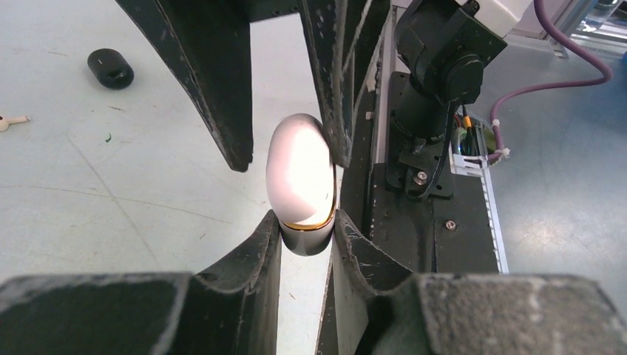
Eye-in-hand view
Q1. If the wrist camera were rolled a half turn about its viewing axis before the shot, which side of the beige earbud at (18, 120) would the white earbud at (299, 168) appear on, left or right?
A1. Left

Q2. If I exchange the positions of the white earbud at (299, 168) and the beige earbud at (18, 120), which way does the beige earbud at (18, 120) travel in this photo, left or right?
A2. Right

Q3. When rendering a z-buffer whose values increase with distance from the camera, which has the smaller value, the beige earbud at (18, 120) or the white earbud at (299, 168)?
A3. The white earbud

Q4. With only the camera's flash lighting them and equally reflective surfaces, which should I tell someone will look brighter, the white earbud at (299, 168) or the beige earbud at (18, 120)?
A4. The white earbud

